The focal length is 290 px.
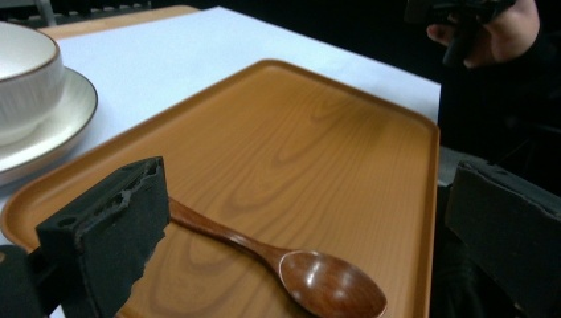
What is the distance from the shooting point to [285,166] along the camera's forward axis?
273 millimetres

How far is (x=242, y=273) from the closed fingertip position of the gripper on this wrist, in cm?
10.2

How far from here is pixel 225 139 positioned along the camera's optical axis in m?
0.286

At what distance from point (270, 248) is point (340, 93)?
0.288m

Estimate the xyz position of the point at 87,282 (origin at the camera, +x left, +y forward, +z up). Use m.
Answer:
(0.038, 0.057, -0.025)

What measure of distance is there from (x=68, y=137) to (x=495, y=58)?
450mm

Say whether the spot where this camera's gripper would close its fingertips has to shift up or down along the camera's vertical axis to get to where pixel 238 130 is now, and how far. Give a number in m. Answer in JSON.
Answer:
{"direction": "up", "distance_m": 0.038}

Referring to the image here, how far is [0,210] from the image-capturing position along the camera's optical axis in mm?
184

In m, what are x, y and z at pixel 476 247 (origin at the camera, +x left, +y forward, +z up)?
(-0.055, 0.079, -0.024)

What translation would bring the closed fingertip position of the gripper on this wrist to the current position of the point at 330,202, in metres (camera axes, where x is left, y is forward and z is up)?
(-0.033, 0.134, -0.029)

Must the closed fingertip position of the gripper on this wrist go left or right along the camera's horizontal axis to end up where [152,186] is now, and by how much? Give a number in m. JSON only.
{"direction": "left", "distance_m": 0.044}

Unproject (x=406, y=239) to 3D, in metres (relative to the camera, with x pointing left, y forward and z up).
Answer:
(-0.102, 0.232, -0.065)

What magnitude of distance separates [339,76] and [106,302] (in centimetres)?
46.3

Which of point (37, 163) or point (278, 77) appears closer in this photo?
point (37, 163)

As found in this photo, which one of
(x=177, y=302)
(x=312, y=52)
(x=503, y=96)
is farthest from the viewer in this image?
(x=312, y=52)

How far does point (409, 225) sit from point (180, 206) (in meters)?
0.187

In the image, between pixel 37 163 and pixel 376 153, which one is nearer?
pixel 37 163

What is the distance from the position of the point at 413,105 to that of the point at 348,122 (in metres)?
0.150

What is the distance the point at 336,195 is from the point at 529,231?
19.1cm

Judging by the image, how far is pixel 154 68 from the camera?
0.375m

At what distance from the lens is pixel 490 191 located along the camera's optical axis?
0.074m

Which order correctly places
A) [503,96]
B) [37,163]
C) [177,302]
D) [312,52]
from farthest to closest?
[312,52] → [503,96] → [37,163] → [177,302]

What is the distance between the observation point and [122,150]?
24.6 cm

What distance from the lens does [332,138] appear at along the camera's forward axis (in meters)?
0.323

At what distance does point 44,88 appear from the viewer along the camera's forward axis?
0.203 metres

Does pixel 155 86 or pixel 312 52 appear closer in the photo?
pixel 155 86

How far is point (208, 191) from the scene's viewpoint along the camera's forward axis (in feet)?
0.758
